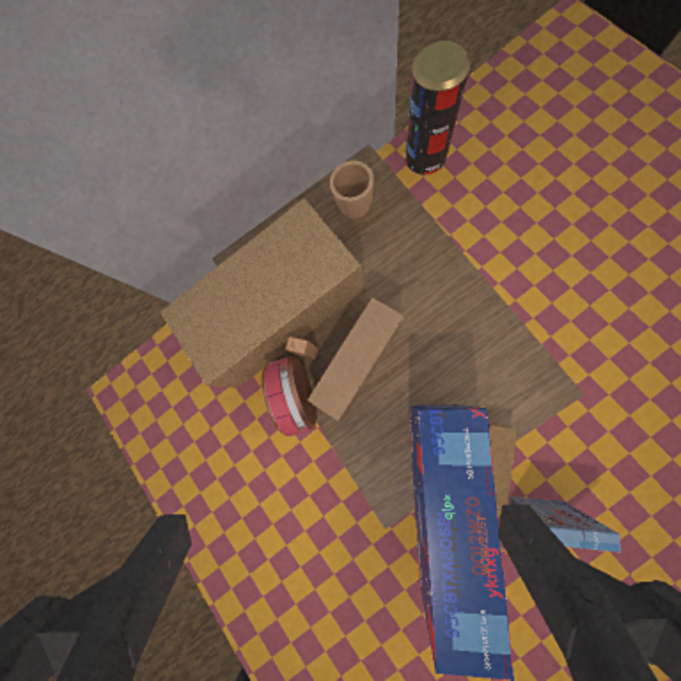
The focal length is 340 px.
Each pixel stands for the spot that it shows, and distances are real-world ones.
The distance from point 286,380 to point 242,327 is 76 mm.
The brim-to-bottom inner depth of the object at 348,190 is 45 mm.
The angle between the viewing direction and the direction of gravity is 12°.
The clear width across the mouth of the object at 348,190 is 43 mm.
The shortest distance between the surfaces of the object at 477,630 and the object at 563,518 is 46 mm.
